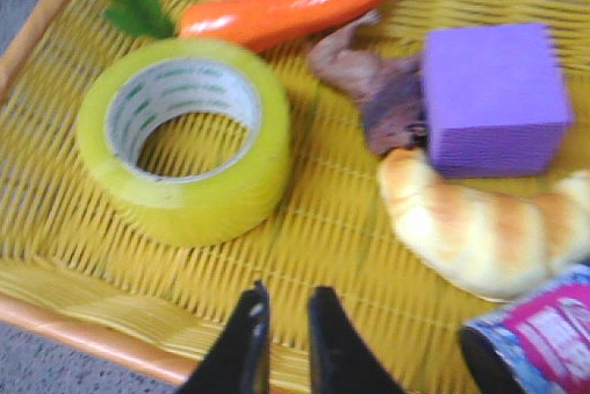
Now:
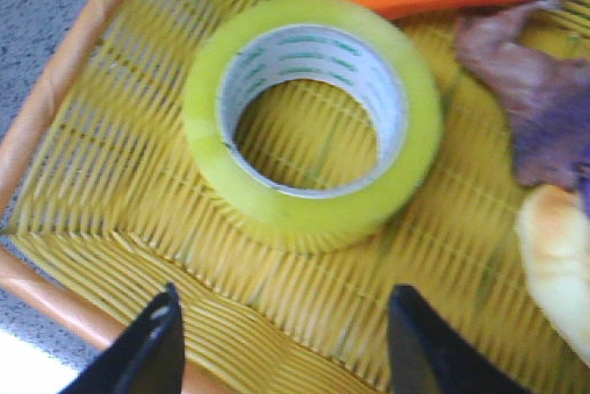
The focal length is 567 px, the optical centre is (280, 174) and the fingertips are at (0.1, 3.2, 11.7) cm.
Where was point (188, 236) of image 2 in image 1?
[104, 253]
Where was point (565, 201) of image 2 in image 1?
[406, 156]
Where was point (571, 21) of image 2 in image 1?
[399, 31]
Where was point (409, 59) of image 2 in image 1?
[259, 69]
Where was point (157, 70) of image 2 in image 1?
[61, 121]
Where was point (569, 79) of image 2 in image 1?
[393, 66]
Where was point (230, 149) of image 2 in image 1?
[120, 158]
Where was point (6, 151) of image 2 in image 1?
out of view
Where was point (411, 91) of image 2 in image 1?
[262, 90]
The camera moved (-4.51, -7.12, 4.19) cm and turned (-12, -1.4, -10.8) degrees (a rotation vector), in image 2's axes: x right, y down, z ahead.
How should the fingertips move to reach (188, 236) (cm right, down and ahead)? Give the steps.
Match in image 1: (104, 253)
Lens distortion: small
With the camera's turn undone = (104, 253) rotated by (12, 1.4, 10.8) degrees = (119, 101)
Parallax in y = 101 - 236 = -135 px
Pixels from centre = 101 - 174 = -73 px
Depth = (focal length * move down - pixels from centre * move ahead) / parallax = (567 * (-7.12) - (-73) * 4.19) / (-135) = (-4037.04 - (-305.87)) / (-135) = -3731.17 / (-135) = 27.6 cm
Right of the camera = (x - centre x) * depth / focal length = (188 - 280) * 27.6 / 567 = -4.5 cm
Down from the camera = (y - centre y) * depth / focal length = (236 - 174) * 27.6 / 567 = 3.0 cm
Offset = (right, down, depth) - fingertips = (-4.5, 3.0, 27.6) - (0.1, 3.2, 11.7) = (-4.6, -0.2, 15.9) cm
Would the fingertips close on that exact spot? no
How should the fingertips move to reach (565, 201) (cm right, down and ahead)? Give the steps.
Match in image 1: (406, 156)
Lens distortion: small
With the camera's turn undone = (406, 156) rotated by (12, 1.4, 10.8) degrees = (436, 61)
Parallax in y = 61 - 201 = -140 px
Pixels from centre = 61 - 174 = -113 px
Depth = (focal length * move down - pixels from centre * move ahead) / parallax = (567 * (-7.12) - (-113) * 4.19) / (-140) = (-4037.04 - (-473.47)) / (-140) = -3563.57 / (-140) = 25.5 cm
Right of the camera: about 12.6 cm
Down from the camera: about 1.2 cm
Offset = (right, down, depth) - fingertips = (12.6, 1.2, 25.5) - (0.1, 3.2, 11.7) = (12.5, -2.0, 13.8) cm
Would the fingertips close on that exact spot? no
